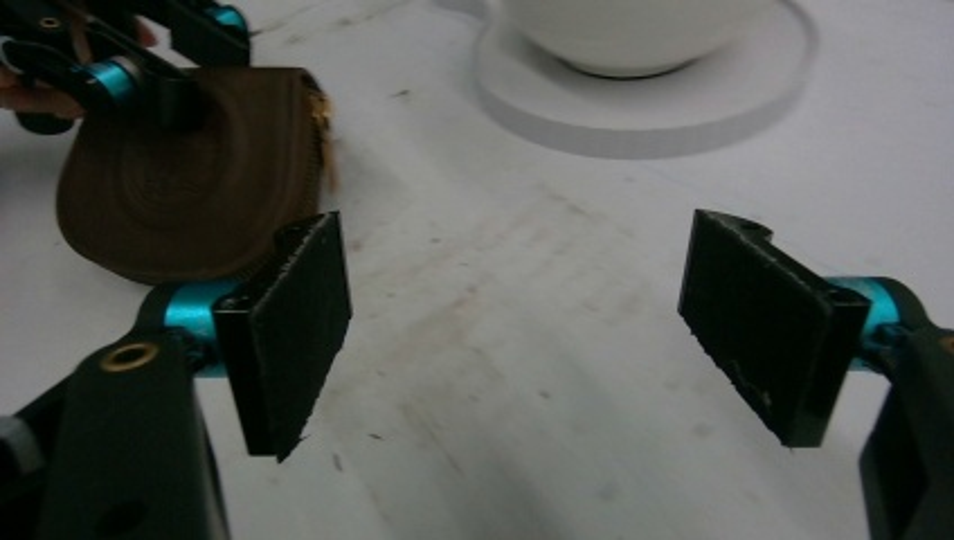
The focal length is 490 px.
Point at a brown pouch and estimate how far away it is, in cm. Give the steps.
Pixel: (176, 201)
Edge pixels: (61, 175), (320, 175)
Size in the image = 320 - 61 = 259 px
True size ≈ 10.5 cm
Distance from the camera = focal length × true size / size in the image = 490 × 10.5 / 259 = 19.9 cm
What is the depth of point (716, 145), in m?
0.205
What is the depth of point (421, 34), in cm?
31.7
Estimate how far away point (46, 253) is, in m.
0.228
